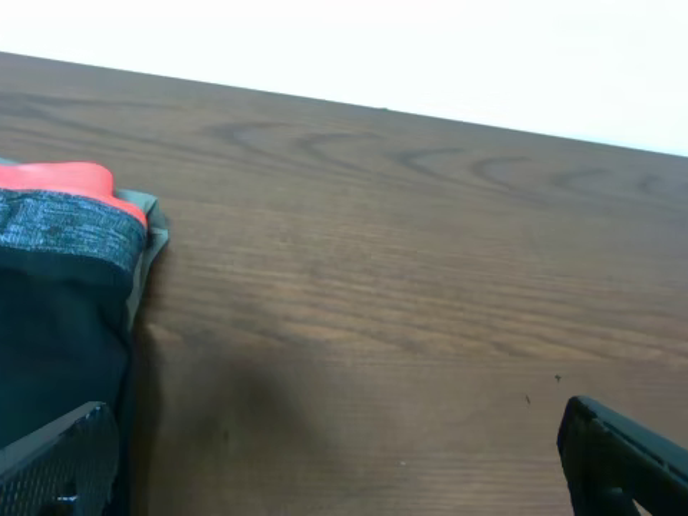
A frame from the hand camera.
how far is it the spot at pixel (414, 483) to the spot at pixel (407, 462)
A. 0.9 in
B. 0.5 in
B.
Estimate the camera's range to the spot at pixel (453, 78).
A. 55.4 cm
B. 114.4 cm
A.
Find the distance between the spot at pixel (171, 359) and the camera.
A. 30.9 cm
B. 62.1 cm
A.
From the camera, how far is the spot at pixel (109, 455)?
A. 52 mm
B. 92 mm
B.
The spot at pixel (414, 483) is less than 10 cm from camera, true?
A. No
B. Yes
A.
